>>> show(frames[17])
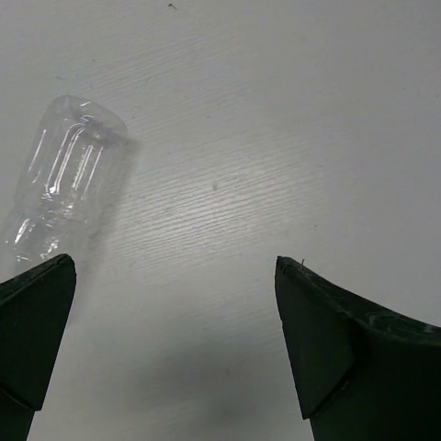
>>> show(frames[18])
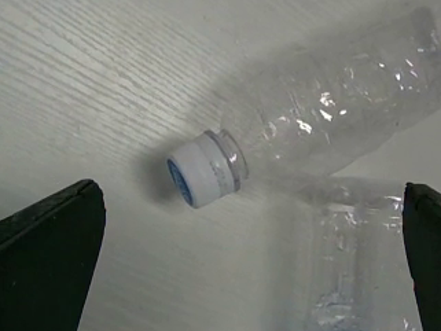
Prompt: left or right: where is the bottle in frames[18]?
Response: Right.

